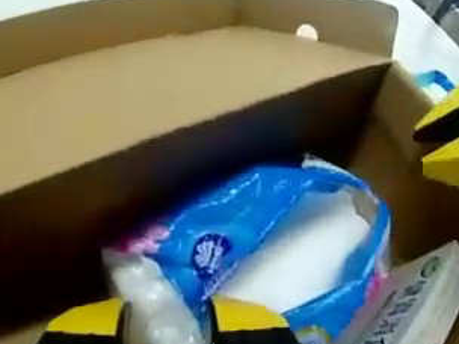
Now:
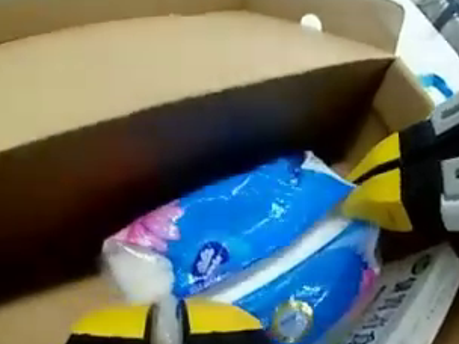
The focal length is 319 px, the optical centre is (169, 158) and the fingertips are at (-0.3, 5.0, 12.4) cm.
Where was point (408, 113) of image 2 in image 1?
[409, 114]
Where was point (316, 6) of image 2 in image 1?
[311, 16]
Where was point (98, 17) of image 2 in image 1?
[99, 43]
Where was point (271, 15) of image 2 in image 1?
[267, 29]
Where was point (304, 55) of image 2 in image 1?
[302, 67]
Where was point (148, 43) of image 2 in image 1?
[146, 68]
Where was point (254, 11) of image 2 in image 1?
[250, 25]
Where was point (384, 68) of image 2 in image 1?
[382, 73]
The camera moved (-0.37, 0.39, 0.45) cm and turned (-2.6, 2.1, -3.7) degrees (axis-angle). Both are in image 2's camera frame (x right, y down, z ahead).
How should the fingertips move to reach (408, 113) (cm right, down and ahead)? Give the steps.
Same point in image 1: (409, 114)
Lens distortion: too large to triangulate
Depth ≈ 15.6 cm
Right of the camera ≈ 14.9 cm
Down from the camera ≈ -2.8 cm
From the fingertips = (right, down, depth) − fingertips = (14.9, -2.8, 15.6) − (-0.3, 5.0, 12.4) = (15.2, -7.8, 3.2) cm
Would the fingertips close on that exact spot? no
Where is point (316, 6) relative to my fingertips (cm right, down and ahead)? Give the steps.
Same point in image 1: (311, 16)
Lens distortion: too large to triangulate
Depth ≈ 20.3 cm
Right of the camera ≈ 11.1 cm
Down from the camera ≈ -11.5 cm
From the fingertips = (right, down, depth) − fingertips = (11.1, -11.5, 20.3) − (-0.3, 5.0, 12.4) = (11.4, -16.5, 7.9) cm
Would the fingertips close on that exact spot? no
